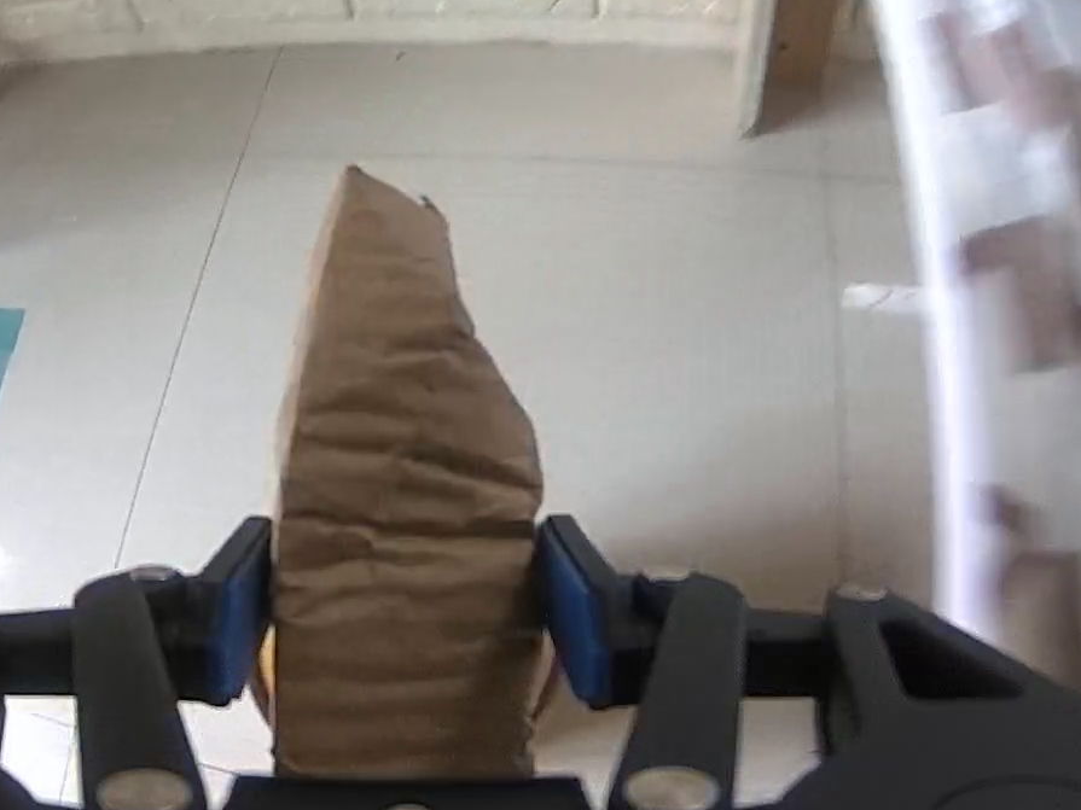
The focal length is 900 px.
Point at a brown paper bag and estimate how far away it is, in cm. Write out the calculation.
Pixel: (412, 482)
Edges: (282, 472), (540, 476)
Span in the image = sqrt((540 - 282)^2 + (476 - 472)^2) = 258 px
True span: about 3.6 cm
Distance = focal length * true span / span in the image = 900 * 3.6 / 258 = 12.6 cm
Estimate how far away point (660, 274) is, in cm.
99.1
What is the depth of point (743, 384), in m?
0.907
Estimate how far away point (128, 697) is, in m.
0.070
